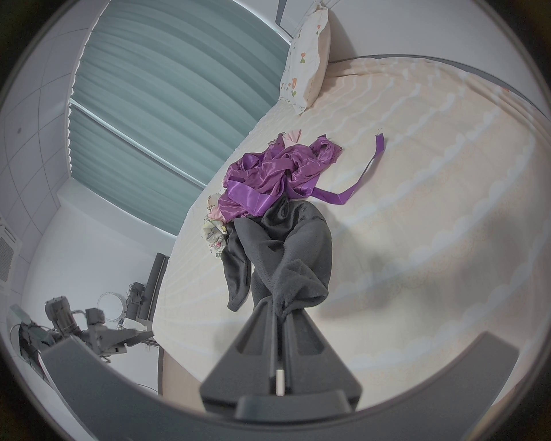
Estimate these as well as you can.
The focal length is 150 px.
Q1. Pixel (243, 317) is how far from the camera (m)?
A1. Around 0.24 m.

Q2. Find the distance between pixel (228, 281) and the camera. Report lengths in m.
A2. Approximately 0.30 m.

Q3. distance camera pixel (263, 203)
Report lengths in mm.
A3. The camera is 250 mm from pixel (263, 203).

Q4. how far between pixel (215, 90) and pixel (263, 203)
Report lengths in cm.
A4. My estimate is 151 cm.

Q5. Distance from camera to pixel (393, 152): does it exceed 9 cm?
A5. yes

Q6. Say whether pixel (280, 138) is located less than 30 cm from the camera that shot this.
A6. no

